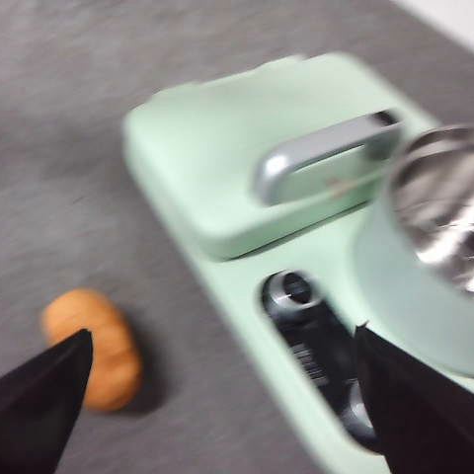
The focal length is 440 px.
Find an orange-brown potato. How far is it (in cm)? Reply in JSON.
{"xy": [80, 308], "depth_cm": 32.0}
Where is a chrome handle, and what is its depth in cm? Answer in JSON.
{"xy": [376, 130], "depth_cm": 33.5}
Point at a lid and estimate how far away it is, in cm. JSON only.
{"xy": [200, 138], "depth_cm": 37.1}
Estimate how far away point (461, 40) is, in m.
0.681
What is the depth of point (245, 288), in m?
0.324
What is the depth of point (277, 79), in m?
0.430
